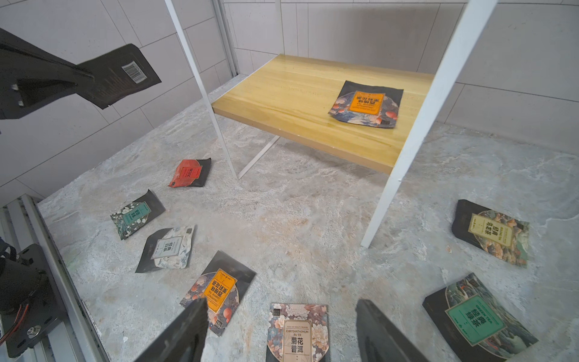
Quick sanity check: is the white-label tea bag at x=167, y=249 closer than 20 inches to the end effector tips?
yes
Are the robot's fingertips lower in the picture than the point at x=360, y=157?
yes
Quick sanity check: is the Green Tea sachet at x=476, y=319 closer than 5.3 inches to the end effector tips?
no
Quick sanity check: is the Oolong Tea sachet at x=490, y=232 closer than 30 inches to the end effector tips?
yes
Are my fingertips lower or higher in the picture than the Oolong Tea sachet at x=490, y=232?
lower
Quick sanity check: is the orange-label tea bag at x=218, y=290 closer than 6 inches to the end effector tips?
no
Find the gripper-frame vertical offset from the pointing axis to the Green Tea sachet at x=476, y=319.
6.0 inches down
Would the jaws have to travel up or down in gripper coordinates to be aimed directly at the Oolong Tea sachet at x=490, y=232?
down
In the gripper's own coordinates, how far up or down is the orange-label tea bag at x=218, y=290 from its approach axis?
7.0 inches down
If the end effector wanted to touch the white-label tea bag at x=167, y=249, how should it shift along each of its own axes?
8.1 inches left, 6.3 inches down, 8.6 inches forward
